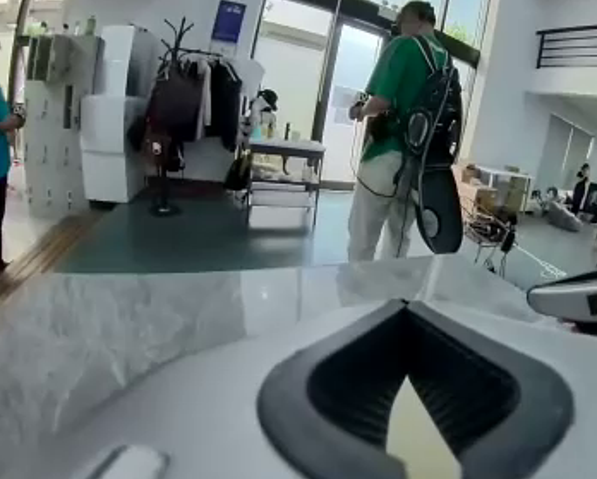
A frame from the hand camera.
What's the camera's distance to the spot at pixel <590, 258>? 2064 mm
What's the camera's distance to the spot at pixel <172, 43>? 2384 mm
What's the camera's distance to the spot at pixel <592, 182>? 3256 mm
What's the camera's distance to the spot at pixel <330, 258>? 2156 mm
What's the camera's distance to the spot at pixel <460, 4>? 2425 mm
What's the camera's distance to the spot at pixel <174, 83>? 1960 mm
